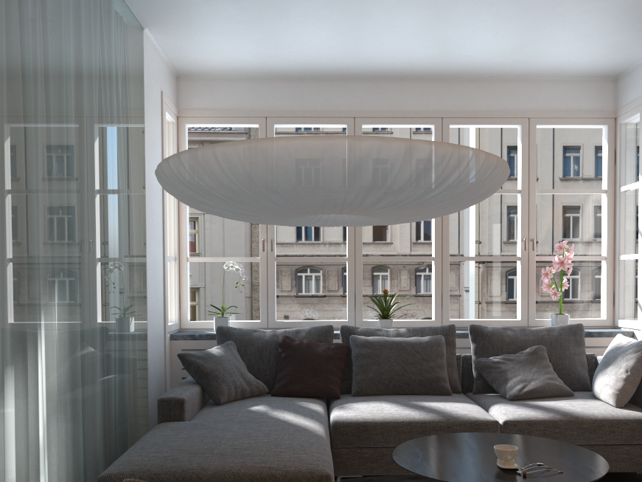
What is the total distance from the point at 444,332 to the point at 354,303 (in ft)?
2.84

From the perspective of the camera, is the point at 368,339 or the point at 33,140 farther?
the point at 368,339

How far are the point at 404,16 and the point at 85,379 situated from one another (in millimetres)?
2774

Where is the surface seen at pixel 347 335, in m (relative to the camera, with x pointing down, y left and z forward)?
(0.66, -0.19, 4.51)

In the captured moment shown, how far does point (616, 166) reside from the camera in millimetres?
5182

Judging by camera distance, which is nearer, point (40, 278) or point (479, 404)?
point (40, 278)

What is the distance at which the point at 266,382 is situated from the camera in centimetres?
432

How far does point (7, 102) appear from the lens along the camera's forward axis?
7.84 ft

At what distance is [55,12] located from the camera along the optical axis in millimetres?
2865

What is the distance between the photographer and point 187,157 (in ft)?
7.60

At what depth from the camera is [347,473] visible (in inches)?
139

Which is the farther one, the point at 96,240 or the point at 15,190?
the point at 96,240

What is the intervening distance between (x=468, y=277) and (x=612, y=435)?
2137 inches

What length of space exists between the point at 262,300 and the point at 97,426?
2.10m

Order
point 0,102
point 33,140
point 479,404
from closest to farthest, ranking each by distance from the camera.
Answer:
point 0,102 → point 33,140 → point 479,404

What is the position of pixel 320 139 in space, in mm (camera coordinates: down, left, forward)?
(-317, 2, 2103)

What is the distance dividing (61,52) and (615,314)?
4312 mm

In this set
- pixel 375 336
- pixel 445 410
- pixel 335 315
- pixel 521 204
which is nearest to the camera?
pixel 445 410

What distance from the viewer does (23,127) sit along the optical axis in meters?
2.50

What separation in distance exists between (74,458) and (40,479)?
0.36 m

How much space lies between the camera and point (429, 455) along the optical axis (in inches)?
102

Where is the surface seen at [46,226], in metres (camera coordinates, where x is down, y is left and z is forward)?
(-0.05, 1.11, 2.68)

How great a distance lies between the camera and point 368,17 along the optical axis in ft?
13.5
